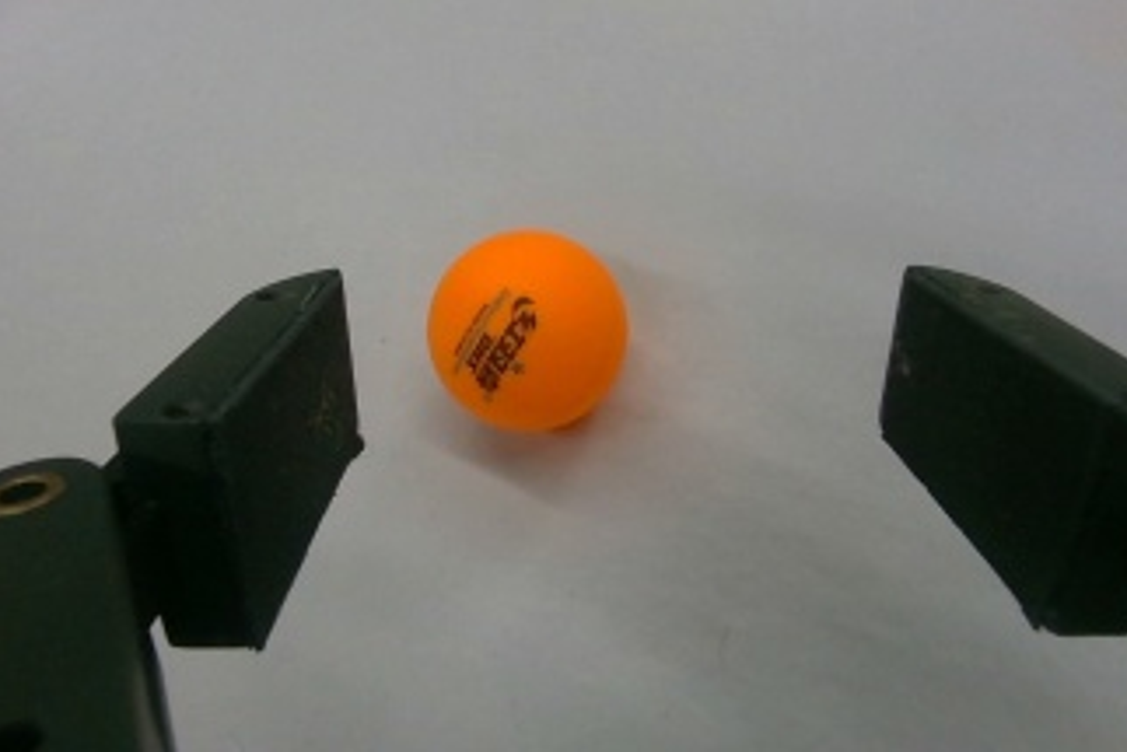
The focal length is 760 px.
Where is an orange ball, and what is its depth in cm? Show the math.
Position in the image: (526, 316)
Edge pixels: (428, 330), (628, 330)
Apparent span = 628 - 428 = 200 px
Physical span: about 3.8 cm
Distance = focal length * physical span / apparent span = 760 * 3.8 / 200 = 14.4 cm
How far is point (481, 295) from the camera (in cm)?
13.7
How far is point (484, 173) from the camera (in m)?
0.208
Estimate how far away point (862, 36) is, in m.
0.209
